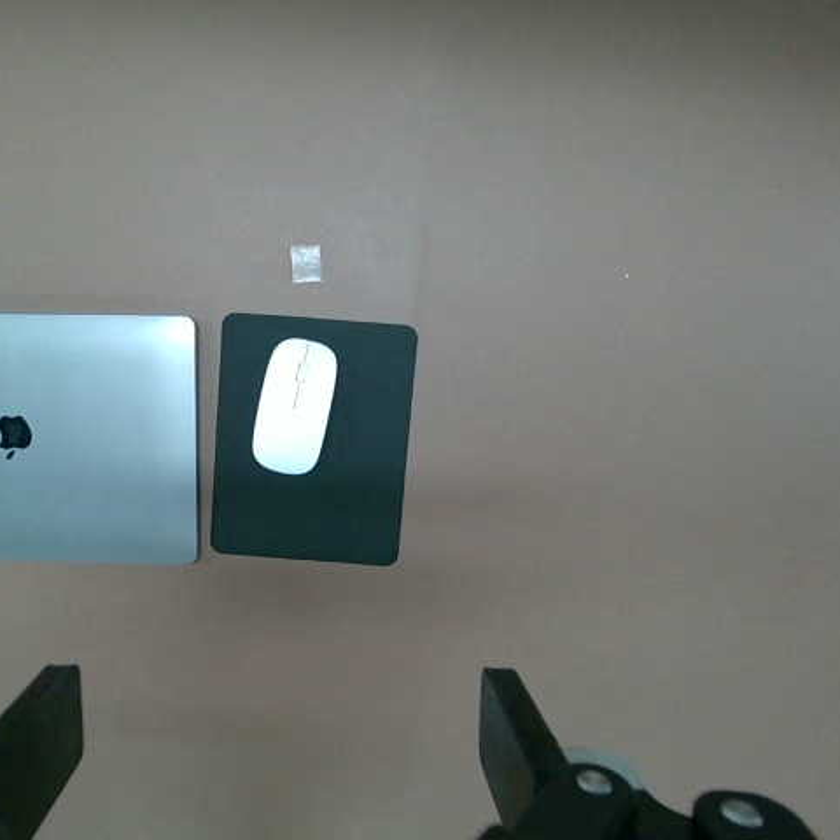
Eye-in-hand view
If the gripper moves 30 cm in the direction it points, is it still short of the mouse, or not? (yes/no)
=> Yes.
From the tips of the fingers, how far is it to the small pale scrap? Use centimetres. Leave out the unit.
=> 44.3
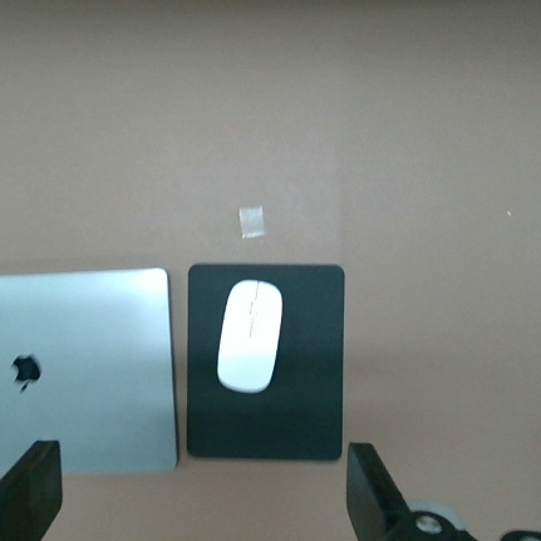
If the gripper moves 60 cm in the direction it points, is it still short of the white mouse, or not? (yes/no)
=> No.
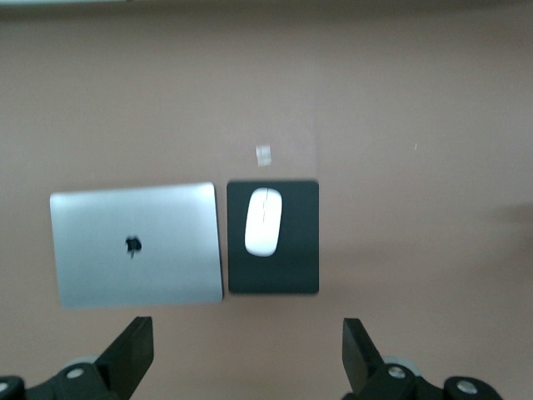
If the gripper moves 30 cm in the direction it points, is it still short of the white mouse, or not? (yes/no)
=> Yes.
